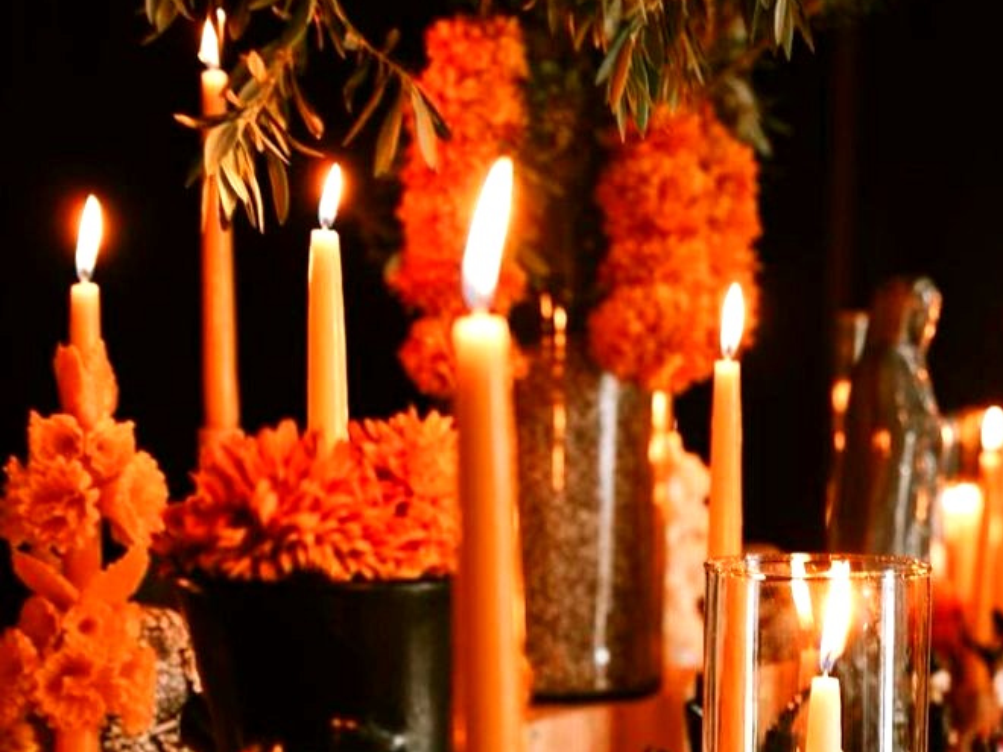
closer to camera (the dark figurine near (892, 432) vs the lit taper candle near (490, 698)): The lit taper candle
